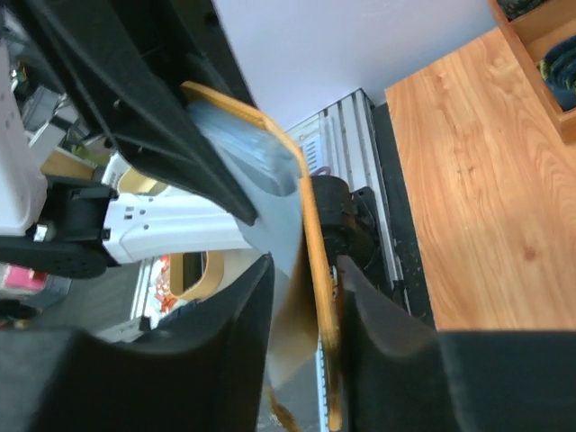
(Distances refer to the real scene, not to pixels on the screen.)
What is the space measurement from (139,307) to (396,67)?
2.215 feet

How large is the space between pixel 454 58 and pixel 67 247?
0.56 m

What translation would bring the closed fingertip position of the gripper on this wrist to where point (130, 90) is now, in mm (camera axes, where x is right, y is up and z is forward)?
(-67, 67, 4)

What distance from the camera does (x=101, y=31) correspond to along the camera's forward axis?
0.14 meters

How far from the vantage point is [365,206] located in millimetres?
539

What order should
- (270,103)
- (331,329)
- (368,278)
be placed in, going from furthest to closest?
(270,103) > (368,278) > (331,329)

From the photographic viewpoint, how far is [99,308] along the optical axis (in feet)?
8.91

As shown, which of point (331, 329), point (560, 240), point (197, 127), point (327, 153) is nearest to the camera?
point (331, 329)

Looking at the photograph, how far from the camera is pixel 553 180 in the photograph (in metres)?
0.39

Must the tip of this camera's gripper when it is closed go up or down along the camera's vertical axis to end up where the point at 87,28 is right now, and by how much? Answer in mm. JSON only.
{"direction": "up", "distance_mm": 85}

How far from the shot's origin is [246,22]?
22.41 inches

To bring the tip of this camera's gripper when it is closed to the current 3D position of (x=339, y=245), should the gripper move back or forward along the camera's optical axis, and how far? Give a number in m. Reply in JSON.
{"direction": "forward", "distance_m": 0.262}

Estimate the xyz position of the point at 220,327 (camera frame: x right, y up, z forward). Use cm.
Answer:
(-1.4, -2.3, 8.0)

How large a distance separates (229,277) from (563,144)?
1.694 ft

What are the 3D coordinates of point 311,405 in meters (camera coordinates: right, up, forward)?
(0.030, -0.231, 0.470)

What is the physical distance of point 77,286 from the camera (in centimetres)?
311.6

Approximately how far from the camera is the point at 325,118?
693 millimetres

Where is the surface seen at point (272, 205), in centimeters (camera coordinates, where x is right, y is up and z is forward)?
(-0.6, 0.4, 16.2)

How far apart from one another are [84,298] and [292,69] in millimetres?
2873

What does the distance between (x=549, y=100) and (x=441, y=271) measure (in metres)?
0.22

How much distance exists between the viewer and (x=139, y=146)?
201mm

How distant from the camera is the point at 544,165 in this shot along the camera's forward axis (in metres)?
0.41

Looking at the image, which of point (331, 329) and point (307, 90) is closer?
point (331, 329)

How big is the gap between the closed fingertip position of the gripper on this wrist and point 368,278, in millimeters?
349

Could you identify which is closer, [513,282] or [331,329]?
[331,329]

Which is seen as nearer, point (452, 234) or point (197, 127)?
point (197, 127)

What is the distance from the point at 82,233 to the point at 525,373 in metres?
0.43
